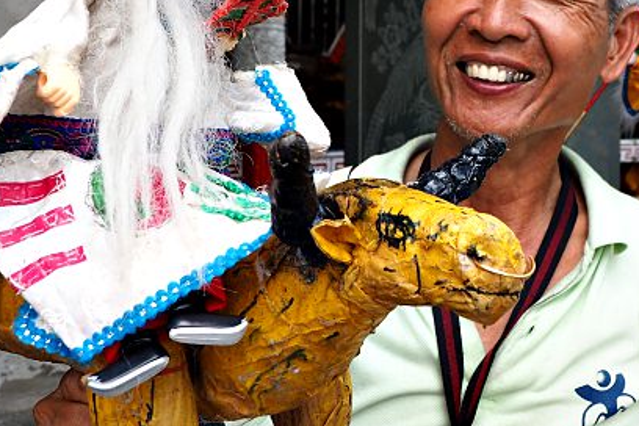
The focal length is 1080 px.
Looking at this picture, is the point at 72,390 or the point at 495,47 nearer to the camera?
the point at 72,390

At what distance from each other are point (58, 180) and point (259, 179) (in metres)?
0.23

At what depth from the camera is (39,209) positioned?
950 mm

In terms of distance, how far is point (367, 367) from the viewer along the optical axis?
152 centimetres

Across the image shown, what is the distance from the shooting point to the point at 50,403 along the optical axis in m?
1.16

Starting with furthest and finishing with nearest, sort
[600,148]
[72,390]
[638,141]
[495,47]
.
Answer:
[638,141] > [600,148] > [495,47] > [72,390]

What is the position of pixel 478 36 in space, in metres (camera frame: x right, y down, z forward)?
(0.22, -0.24, 1.46)

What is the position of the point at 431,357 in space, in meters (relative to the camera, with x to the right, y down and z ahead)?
(0.16, 0.20, 1.49)

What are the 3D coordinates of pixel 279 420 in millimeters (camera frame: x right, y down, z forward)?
(-36, 199, 1065)

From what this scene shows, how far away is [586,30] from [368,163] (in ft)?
1.29

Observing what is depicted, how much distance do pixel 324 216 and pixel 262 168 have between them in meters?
0.22

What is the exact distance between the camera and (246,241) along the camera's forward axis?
3.00 feet

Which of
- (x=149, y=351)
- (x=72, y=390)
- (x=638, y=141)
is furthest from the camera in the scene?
(x=638, y=141)

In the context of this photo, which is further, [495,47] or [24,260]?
[495,47]

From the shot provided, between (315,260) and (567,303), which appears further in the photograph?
(567,303)

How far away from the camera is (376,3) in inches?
189

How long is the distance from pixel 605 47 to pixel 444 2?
0.84ft

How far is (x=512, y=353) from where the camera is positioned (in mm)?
1478

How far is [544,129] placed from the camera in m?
1.51

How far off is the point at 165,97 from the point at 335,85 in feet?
21.1

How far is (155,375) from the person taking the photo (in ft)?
3.05

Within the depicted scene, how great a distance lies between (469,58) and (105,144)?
0.68m

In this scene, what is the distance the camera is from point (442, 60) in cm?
151
